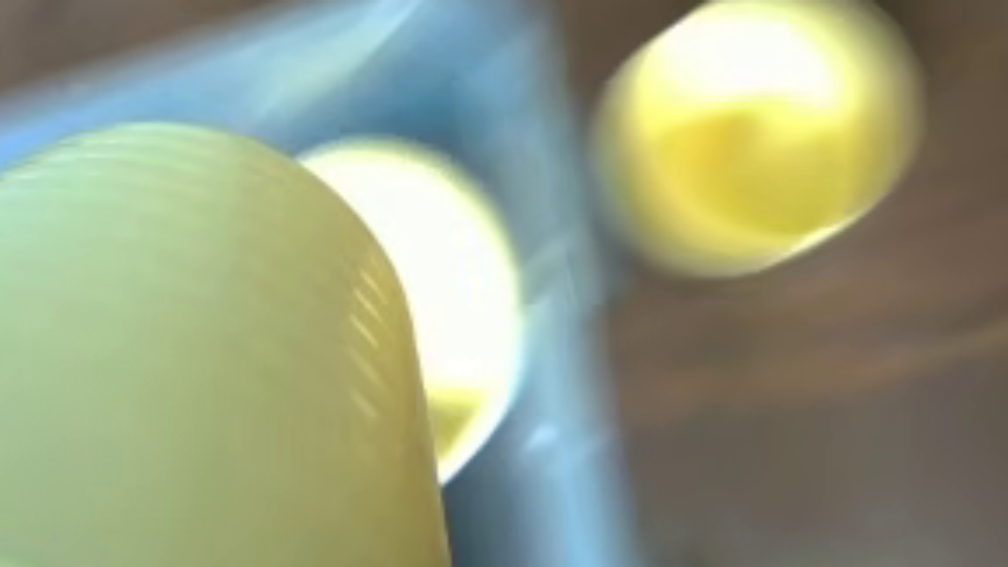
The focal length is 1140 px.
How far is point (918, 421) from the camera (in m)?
0.375
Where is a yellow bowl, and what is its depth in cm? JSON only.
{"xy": [757, 110], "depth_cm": 39.5}
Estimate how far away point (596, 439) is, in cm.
42.0
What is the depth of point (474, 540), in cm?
43.5
